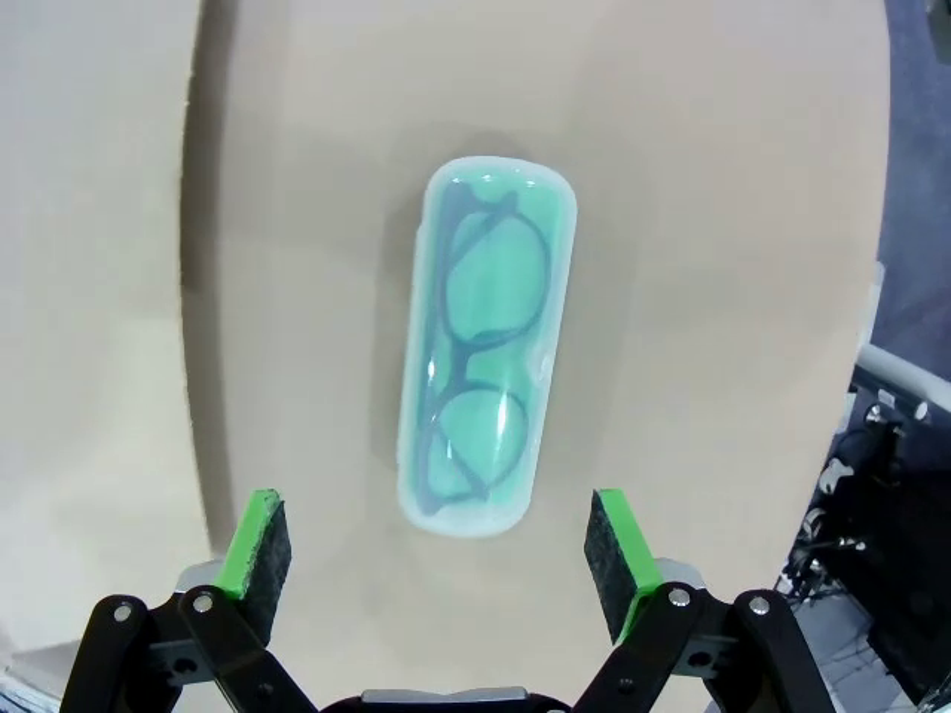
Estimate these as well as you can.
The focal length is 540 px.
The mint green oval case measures 6 centimeters across.
